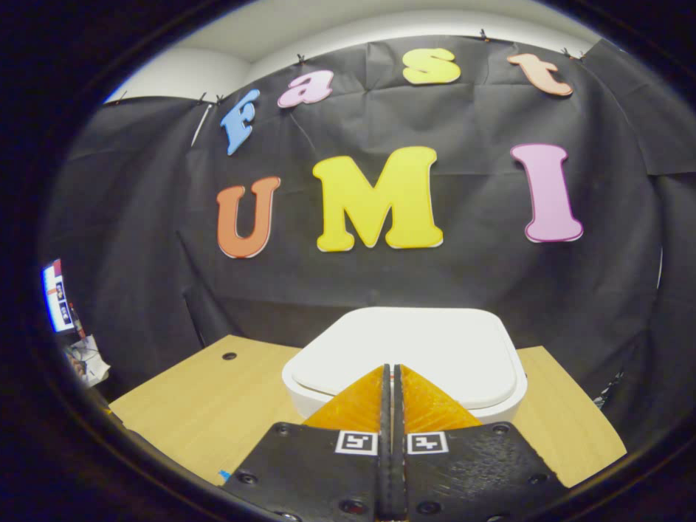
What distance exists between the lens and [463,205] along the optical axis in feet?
1.653

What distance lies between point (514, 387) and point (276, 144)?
0.897 meters

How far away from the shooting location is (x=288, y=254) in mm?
704

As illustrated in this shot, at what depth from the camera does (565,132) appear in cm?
32.5

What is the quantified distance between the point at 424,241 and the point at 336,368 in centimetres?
45.0

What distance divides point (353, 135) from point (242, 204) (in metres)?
0.454

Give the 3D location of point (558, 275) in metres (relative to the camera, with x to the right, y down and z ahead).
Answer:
(0.519, 0.036, 0.415)

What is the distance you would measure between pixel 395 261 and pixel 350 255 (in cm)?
12.3

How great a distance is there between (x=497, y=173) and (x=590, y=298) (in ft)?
1.572

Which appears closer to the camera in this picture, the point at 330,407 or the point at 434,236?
the point at 330,407

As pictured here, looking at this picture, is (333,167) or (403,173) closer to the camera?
(403,173)

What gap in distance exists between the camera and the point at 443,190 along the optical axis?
1.698ft

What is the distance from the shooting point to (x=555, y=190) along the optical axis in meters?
0.375

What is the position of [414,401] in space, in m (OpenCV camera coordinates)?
(0.031, 0.083, 0.099)

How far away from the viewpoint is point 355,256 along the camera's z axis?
62.8cm

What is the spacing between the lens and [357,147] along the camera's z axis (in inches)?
23.14

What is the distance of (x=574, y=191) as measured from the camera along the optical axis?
0.352 metres

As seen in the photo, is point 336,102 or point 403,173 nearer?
point 403,173

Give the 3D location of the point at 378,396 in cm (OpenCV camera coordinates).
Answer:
(1.3, 8.3, 10.7)

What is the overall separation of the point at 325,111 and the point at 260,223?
1.524 ft

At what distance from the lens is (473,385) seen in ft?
0.419
